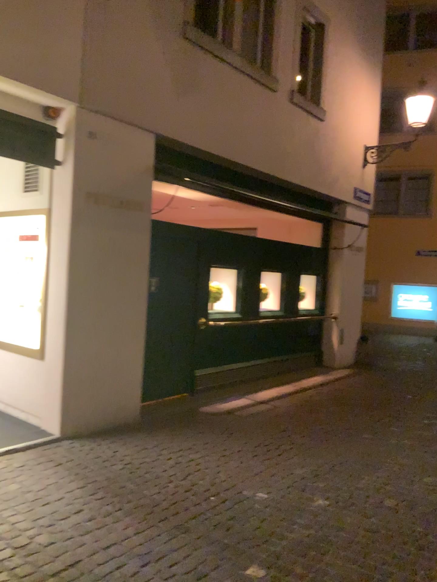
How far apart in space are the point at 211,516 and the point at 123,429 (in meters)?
1.81

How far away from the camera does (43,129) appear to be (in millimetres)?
4418

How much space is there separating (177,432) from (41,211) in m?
2.55

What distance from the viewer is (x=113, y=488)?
11.8 feet

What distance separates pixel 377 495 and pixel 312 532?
816mm

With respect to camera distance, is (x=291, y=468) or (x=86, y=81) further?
(x=86, y=81)

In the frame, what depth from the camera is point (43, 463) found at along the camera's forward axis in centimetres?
393

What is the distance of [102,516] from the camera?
322 cm

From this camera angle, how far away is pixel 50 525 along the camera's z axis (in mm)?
3062

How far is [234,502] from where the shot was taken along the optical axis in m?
3.50

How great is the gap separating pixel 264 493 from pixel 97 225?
2843 mm

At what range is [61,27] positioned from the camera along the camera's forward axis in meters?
4.24

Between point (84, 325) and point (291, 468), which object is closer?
point (291, 468)

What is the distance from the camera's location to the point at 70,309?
15.0ft

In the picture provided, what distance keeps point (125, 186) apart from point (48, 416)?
93.2 inches

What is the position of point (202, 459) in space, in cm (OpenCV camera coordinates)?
(-13, 153, 425)

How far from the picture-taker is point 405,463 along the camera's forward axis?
14.0 ft

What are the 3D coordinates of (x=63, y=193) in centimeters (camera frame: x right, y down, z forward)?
(-145, -86, 458)

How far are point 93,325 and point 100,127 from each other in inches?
75.2

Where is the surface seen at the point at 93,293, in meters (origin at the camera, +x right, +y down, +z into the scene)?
(-1.21, 0.08, 4.73)
